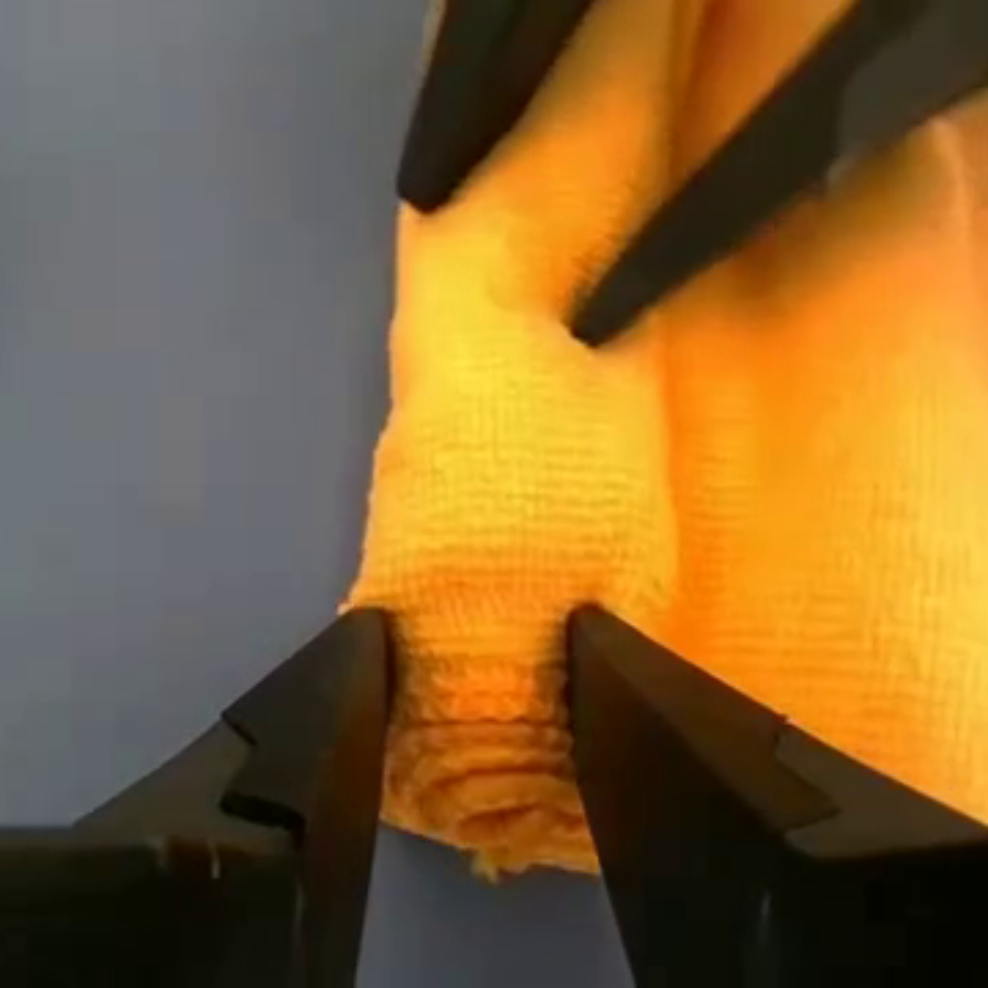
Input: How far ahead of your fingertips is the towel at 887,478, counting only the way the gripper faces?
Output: 0.014 m
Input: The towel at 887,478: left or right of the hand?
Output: right
